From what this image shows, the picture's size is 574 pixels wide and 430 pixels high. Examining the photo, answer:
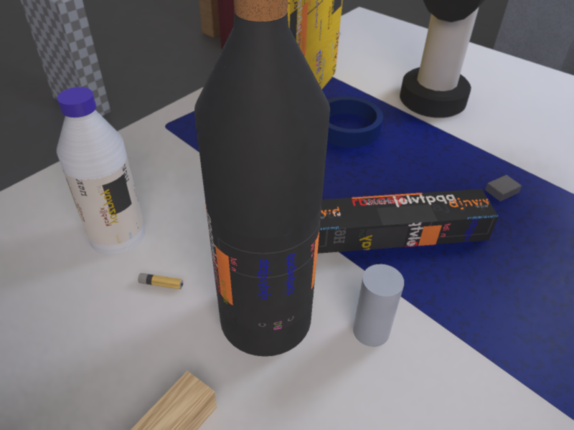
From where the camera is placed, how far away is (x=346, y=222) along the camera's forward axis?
53.2cm

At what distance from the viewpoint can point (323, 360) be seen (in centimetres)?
45.7

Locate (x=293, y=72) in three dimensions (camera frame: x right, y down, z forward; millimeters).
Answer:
(4, -83, 294)

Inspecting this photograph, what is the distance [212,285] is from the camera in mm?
516

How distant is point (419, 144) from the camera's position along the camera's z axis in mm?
701

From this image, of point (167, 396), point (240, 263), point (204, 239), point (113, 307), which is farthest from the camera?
point (204, 239)

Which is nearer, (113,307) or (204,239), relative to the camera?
(113,307)

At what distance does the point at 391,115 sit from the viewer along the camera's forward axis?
0.75 meters

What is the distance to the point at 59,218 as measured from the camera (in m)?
0.58

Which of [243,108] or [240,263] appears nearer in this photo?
[243,108]

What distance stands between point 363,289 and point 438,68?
1.386ft

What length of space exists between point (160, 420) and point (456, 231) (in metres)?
0.35

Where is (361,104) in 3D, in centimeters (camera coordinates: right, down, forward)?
(10.9, -16.1, 73.5)

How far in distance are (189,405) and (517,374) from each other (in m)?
0.29

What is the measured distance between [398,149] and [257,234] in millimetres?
396

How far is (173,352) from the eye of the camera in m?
0.46

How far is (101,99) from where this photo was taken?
2080 mm

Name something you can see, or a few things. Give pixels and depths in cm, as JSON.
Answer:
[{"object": "bottle", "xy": [98, 175], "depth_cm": 47.1}, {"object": "box", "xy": [405, 221], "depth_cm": 53.5}]
